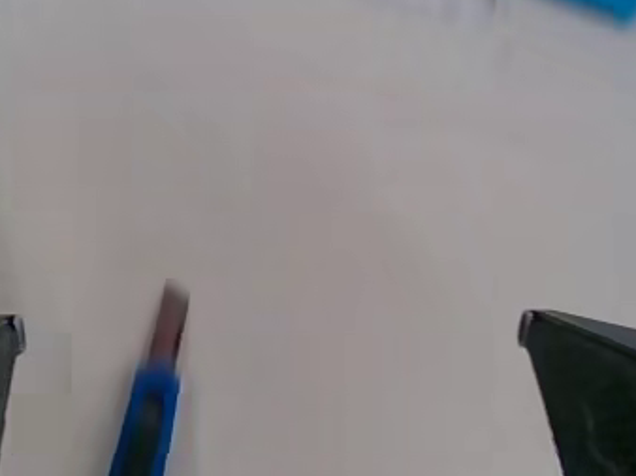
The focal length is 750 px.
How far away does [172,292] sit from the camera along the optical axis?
255 mm

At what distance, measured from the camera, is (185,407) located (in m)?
0.219

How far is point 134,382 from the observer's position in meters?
0.219

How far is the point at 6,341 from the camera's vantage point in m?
0.096

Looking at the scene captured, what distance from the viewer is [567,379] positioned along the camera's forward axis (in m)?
0.095
